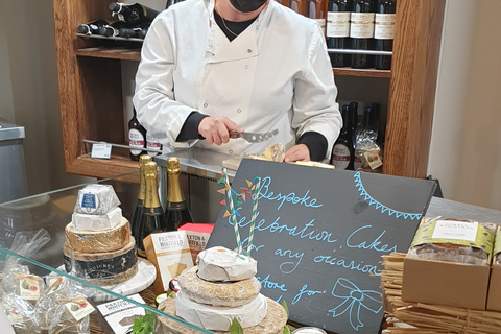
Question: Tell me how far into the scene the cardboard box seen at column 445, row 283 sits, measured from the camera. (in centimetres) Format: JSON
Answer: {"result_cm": 173}

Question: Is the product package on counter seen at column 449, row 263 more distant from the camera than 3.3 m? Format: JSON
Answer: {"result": false}

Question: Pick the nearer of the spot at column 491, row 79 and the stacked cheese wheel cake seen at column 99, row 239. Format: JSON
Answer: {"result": "stacked cheese wheel cake seen at column 99, row 239"}

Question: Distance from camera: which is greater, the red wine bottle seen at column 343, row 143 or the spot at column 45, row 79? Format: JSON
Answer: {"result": "spot at column 45, row 79"}

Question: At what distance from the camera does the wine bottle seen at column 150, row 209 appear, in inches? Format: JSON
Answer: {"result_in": 96}

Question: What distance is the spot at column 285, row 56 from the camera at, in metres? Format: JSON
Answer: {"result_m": 3.73}

